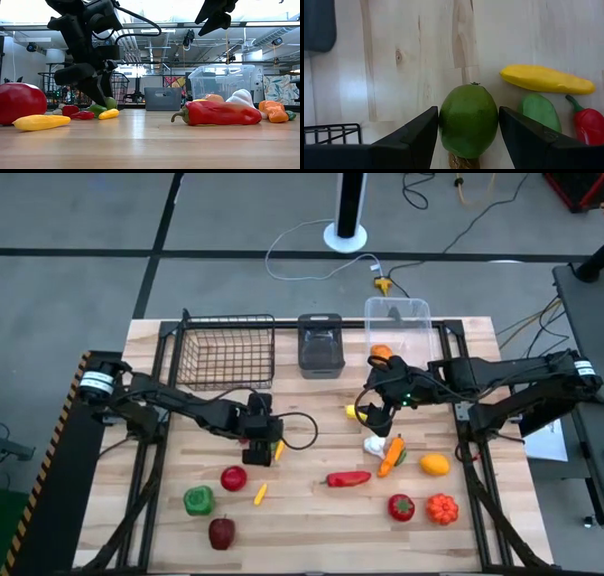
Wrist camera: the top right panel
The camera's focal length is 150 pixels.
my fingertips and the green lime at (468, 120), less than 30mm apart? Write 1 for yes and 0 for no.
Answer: 1
